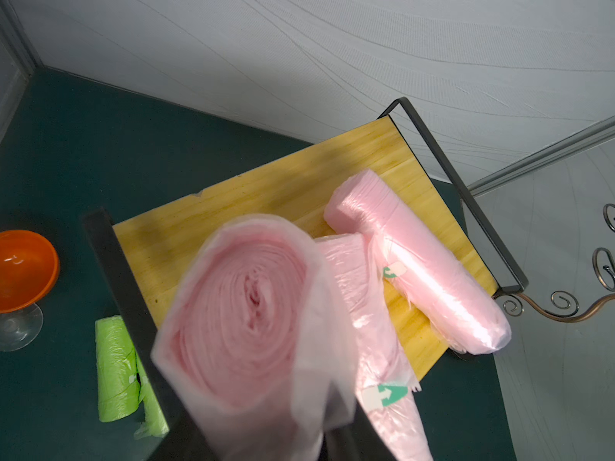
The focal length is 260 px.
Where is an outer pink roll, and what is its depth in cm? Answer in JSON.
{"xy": [428, 274], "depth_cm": 17.9}
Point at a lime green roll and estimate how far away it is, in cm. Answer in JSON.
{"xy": [118, 383], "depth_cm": 37.4}
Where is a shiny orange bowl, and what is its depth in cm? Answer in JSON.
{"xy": [10, 267], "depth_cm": 39.7}
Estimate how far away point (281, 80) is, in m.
0.537
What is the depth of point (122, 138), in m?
0.534
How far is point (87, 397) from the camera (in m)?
0.395
